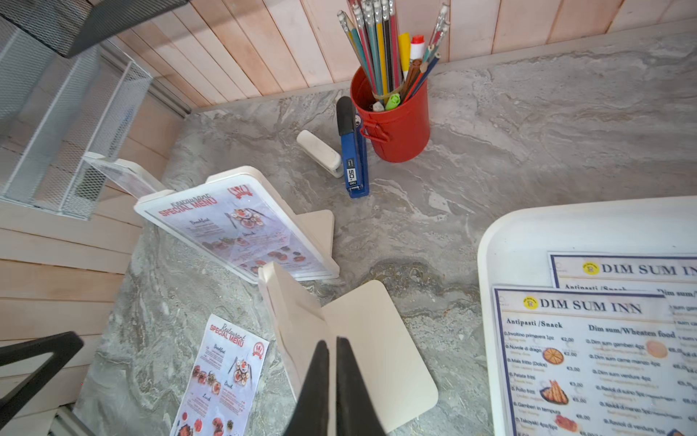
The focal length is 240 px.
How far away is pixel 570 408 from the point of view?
0.239 metres

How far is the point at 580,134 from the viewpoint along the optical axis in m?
0.306

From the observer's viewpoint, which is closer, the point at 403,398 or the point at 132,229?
the point at 403,398

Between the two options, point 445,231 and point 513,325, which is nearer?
point 513,325

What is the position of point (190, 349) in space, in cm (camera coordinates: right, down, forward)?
(-26.6, 23.2, 45.1)

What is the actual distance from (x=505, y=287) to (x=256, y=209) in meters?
0.298

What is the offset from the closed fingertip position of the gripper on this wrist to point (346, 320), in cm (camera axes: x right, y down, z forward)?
(1.6, 9.0, 25.3)

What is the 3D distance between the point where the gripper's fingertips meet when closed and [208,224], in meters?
0.237

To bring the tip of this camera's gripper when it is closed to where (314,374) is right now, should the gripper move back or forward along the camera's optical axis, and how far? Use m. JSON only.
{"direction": "back", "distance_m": 0.020}

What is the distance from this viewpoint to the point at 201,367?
0.429 meters

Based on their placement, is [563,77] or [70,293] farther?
[70,293]

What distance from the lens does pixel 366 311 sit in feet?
1.117

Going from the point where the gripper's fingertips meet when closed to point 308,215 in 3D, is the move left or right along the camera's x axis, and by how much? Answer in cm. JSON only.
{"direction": "left", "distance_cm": 4.6}

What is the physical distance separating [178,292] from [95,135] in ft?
1.129

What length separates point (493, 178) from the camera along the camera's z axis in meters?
0.331

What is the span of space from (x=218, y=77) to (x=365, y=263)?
54.3 cm

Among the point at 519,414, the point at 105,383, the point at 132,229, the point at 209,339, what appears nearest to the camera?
the point at 519,414

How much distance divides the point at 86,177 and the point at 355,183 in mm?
539

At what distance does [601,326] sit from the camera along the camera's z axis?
24.6 cm

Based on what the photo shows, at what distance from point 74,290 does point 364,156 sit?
699 mm

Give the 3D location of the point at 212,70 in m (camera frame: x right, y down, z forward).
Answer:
(-0.285, -0.316, 0.569)

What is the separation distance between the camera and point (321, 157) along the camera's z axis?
41.4 cm

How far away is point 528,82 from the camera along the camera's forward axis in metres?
0.350

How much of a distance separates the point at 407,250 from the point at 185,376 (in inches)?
17.39

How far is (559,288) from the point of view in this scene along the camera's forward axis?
26.9cm

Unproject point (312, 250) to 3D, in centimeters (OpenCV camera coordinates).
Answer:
(-2.9, 4.2, 31.0)

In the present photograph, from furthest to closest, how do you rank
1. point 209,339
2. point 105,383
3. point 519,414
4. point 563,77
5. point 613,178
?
1. point 105,383
2. point 209,339
3. point 563,77
4. point 613,178
5. point 519,414
